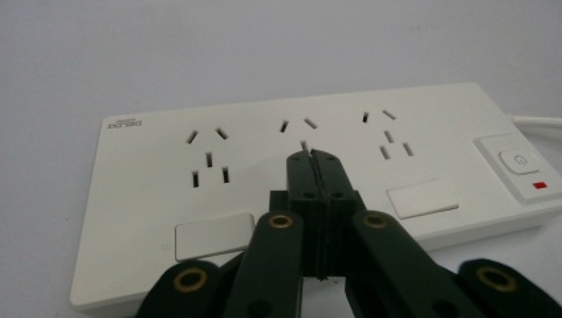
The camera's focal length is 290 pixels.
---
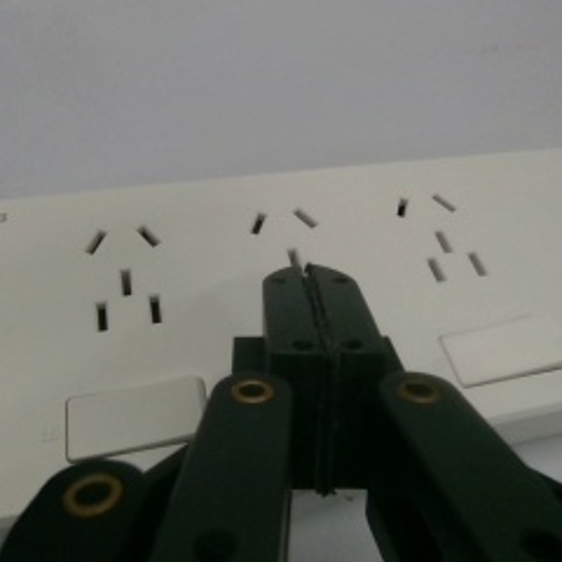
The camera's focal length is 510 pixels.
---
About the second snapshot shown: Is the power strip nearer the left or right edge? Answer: right
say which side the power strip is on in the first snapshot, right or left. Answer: right
